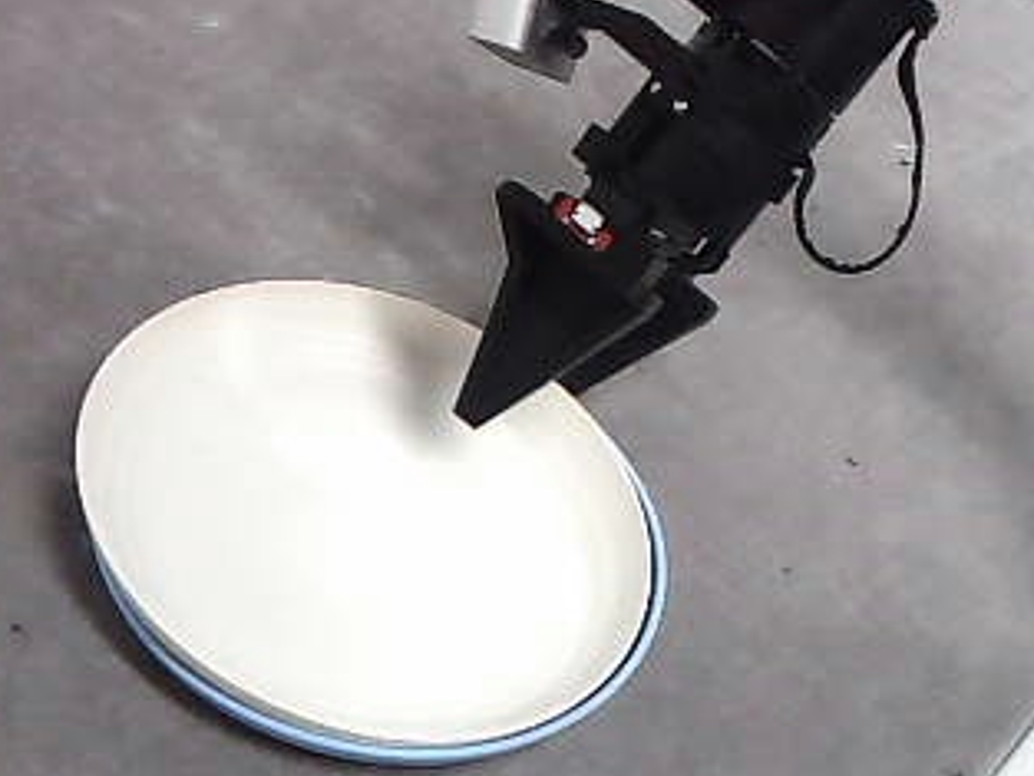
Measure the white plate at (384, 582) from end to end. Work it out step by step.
True size ≈ 20.3 cm
Endpoints: (113, 355), (603, 698)
Size in the image = √((603 − 113)² + (698 − 355)²) = 598 px
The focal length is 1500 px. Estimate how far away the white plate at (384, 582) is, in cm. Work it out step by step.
Distance from the camera = focal length × true size ÷ size in the image = 1500 × 20.3 ÷ 598 = 50.9 cm
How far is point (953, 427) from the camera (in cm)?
69.4
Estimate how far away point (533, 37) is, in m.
0.486
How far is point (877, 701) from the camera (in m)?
0.568
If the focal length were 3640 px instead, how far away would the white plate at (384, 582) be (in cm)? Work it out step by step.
Distance from the camera = focal length × true size ÷ size in the image = 3640 × 20.3 ÷ 598 = 123.6 cm
